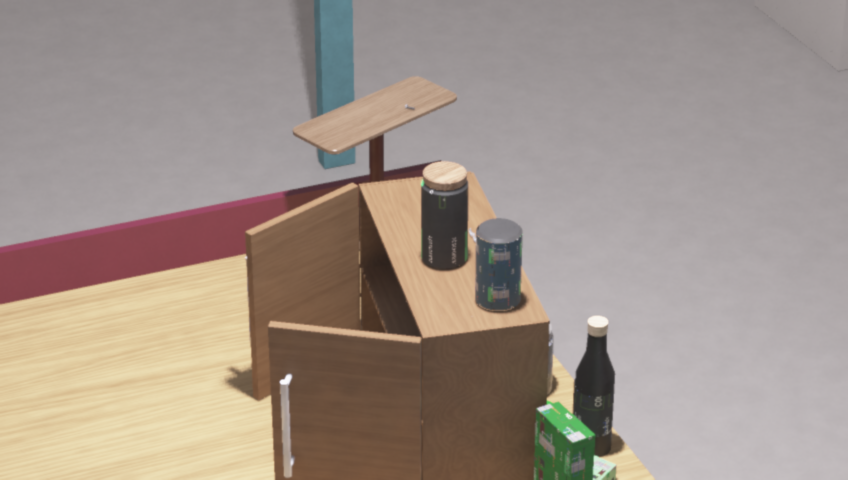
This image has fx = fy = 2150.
Input: What's the camera's distance to the surface at (440, 234)?
Output: approximately 10.3 ft
Input: Which is further off, the surface at (571, 361) or the jar located at (444, 215)?
Output: the surface at (571, 361)
Input: So how far is the jar located at (444, 215) from the bottle located at (596, 386)?
Output: approximately 1.2 ft
Input: Distance from the surface at (547, 448) to the can located at (498, 264)?
Output: approximately 0.9 ft
